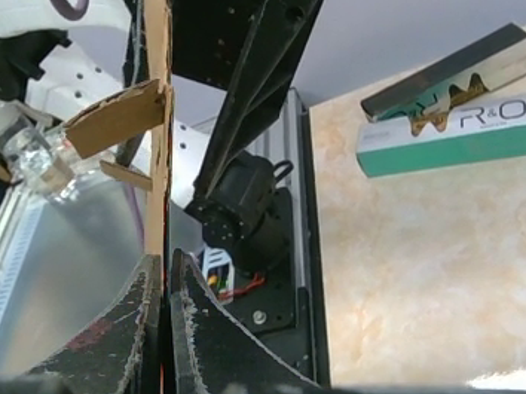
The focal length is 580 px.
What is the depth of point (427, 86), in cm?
65.4
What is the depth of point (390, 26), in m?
0.781
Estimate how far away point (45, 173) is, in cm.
97.2
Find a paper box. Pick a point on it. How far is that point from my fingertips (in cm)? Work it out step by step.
Where the fingertips would meet: pixel (169, 265), depth ~ 14.9 cm
Paper box: pixel (497, 128), depth ~ 57.0 cm
Ahead = object depth - fingertip depth = 57.0 - 14.9 = 42.1 cm
Right of the fingertips ~ 31.2 cm
Down from the fingertips ~ -7.7 cm
Total distance = sqrt(ahead**2 + right**2 + down**2) = sqrt(42.1**2 + 31.2**2 + (-7.7)**2) = 53.0 cm
